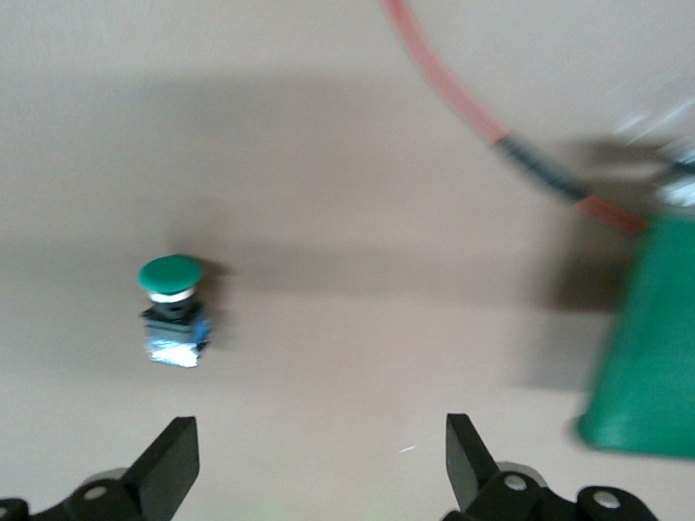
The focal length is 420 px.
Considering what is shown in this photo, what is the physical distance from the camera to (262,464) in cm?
39.8

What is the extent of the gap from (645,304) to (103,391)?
41.1cm

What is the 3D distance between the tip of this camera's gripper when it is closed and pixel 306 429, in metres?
0.22

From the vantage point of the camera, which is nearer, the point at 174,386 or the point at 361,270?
the point at 361,270

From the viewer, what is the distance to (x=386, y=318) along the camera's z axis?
0.30 meters

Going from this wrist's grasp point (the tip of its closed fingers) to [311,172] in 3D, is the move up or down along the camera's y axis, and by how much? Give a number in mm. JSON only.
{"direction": "up", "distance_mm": 119}

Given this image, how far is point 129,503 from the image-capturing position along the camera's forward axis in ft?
0.32

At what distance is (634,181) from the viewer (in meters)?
0.24

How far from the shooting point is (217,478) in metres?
0.42

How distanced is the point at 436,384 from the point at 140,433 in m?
0.28

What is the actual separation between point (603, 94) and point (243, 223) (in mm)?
221

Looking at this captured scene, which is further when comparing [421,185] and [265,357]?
[265,357]

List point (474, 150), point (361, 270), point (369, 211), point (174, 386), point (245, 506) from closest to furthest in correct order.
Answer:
point (474, 150) < point (369, 211) < point (361, 270) < point (174, 386) < point (245, 506)

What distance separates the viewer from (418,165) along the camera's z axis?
0.812 ft

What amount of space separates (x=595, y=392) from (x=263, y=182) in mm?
234

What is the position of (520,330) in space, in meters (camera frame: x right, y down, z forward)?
(0.120, 0.046, 0.296)

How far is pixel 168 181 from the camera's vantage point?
269 mm

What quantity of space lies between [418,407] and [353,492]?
0.13m

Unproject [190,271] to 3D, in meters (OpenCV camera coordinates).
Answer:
(-0.108, 0.004, 0.282)

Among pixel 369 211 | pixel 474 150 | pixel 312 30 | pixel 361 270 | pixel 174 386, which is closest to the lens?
pixel 312 30

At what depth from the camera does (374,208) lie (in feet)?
0.86

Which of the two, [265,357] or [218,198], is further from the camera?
[265,357]

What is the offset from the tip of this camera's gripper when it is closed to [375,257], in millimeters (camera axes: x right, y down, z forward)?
(26, -67, 116)

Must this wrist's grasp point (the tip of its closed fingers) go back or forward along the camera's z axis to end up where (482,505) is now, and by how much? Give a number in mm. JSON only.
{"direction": "back", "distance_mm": 69}

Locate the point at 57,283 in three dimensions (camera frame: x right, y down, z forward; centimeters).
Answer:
(-22.4, 1.4, 31.8)

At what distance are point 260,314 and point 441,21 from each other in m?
0.22

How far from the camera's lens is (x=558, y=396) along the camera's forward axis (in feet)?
1.05
